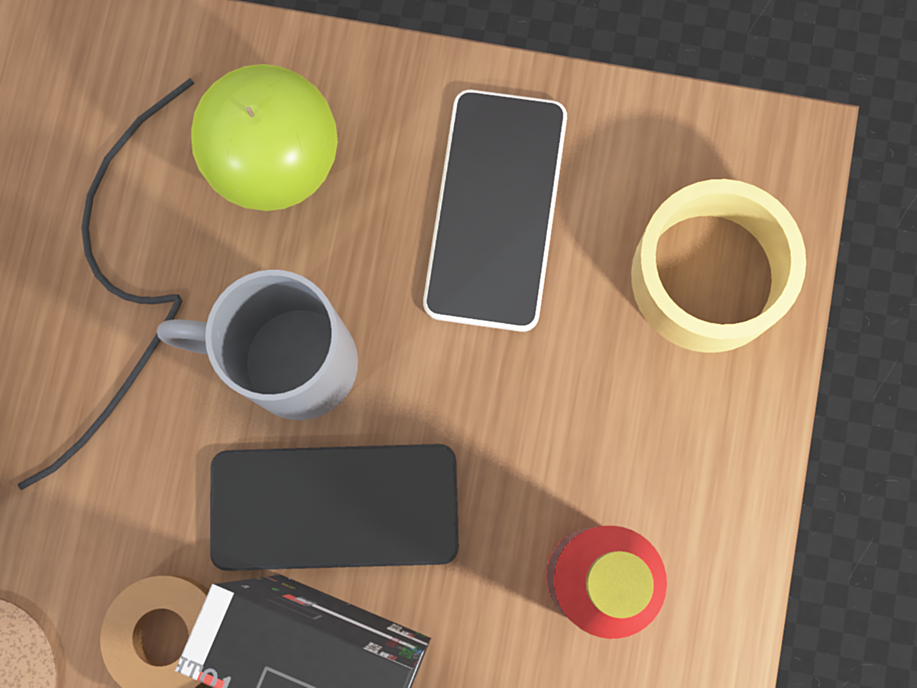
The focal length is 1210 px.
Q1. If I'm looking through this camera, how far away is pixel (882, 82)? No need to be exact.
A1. 156 centimetres.

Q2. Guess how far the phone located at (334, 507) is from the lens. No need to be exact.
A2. 70 centimetres.

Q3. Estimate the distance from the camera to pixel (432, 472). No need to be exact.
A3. 70 centimetres.

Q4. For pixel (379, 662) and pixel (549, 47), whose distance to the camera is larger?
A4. Pixel (549, 47).

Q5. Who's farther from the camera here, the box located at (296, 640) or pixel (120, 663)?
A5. Pixel (120, 663).

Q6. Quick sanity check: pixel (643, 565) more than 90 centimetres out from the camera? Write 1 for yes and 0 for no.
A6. 0

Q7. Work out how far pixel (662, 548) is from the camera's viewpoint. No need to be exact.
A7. 70 centimetres.

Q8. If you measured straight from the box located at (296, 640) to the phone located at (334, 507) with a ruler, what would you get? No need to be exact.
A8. 18 centimetres.

